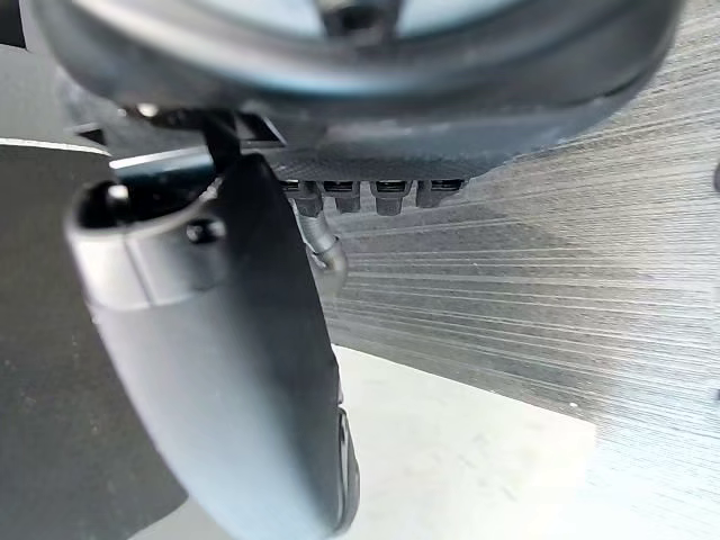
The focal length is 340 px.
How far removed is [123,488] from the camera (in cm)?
16.7

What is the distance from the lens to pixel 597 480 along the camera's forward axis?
1.942ft

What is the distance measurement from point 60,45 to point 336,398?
0.254 ft

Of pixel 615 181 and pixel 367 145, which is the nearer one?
pixel 367 145

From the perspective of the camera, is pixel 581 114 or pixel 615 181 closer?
pixel 581 114

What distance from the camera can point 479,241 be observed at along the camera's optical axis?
66.8 cm

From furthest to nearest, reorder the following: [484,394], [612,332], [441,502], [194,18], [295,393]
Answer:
1. [484,394]
2. [612,332]
3. [441,502]
4. [295,393]
5. [194,18]

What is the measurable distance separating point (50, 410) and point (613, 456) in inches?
29.02

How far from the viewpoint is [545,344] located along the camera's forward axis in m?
0.615

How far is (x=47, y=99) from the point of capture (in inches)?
5.93

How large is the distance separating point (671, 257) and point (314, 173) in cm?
58.0

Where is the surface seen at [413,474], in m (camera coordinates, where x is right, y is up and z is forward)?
(0.072, -0.292, 0.503)

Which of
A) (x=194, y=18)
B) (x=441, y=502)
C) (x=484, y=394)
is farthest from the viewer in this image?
(x=484, y=394)

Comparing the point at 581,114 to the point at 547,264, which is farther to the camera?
the point at 547,264

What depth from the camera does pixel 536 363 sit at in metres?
0.634

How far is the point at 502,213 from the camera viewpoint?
626mm

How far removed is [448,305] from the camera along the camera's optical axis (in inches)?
29.40

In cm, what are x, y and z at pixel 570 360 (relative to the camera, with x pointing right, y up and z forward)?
(35.7, -14.7, 59.0)

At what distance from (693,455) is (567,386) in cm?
18.2

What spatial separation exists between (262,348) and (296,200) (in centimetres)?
7.4

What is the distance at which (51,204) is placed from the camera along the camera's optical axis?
0.155 m

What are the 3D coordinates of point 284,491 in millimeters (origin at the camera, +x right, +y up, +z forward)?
(-15, -40, 63)

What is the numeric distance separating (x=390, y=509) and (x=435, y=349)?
39.6 cm
